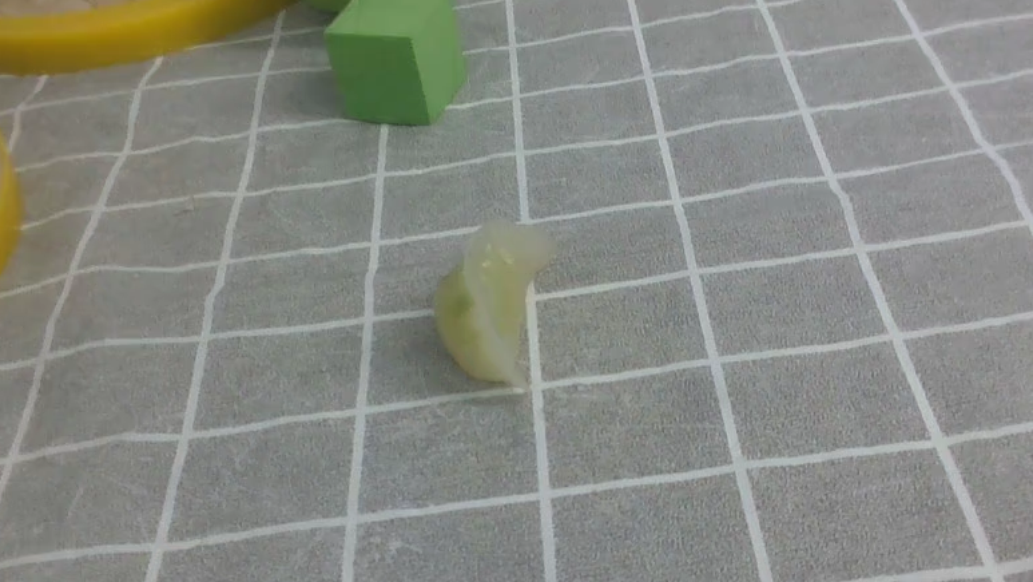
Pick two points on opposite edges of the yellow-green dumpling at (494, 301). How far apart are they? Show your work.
Physical size ≈ 2.7 cm
Edges: (435, 290), (527, 307)
Apparent size = √((527 − 435)² + (307 − 290)²) = 94 px
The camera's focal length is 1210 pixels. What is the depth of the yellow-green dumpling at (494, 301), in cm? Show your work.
Depth = focal length × physical size ÷ apparent size = 1210 × 2.7 ÷ 94 = 34.8 cm
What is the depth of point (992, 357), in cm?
31.5
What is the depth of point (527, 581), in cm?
28.2
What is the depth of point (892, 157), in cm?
38.4
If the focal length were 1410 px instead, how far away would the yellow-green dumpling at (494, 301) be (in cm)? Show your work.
Depth = focal length × physical size ÷ apparent size = 1410 × 2.7 ÷ 94 = 40.5 cm
